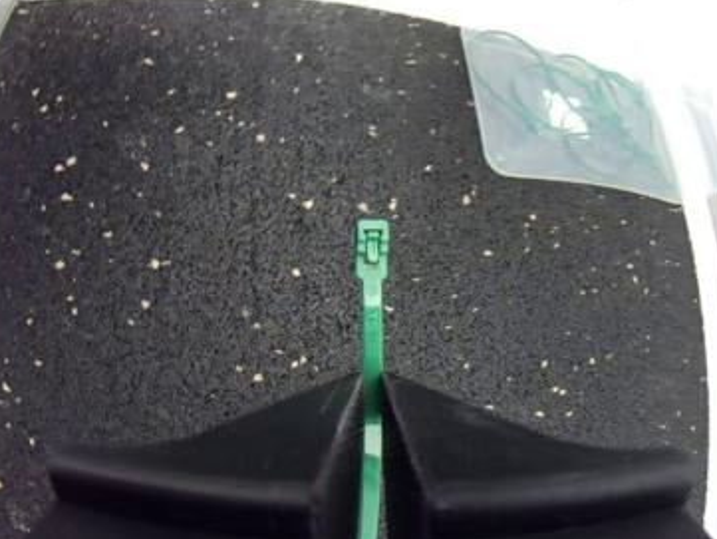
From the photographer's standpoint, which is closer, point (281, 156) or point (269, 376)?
point (269, 376)

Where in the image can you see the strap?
[370, 327]

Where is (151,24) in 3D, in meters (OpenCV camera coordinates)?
(-0.143, -0.166, 0.253)

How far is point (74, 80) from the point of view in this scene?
231mm

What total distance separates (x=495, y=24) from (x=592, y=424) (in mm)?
334

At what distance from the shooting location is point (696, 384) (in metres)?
0.304

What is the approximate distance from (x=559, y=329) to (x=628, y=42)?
0.379m

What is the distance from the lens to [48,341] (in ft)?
0.651

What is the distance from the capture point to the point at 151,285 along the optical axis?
0.221m

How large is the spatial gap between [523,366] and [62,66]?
1.176 feet

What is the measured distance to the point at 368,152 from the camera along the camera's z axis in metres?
0.270

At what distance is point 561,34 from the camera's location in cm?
37.1

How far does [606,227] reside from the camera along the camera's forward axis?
1.013 feet

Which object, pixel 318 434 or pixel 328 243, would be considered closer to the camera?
pixel 318 434

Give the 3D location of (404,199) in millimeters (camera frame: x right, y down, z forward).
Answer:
(27, -42, 268)

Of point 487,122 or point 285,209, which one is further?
point 487,122

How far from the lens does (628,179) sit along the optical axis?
0.322 metres

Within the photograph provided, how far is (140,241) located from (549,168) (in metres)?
0.273
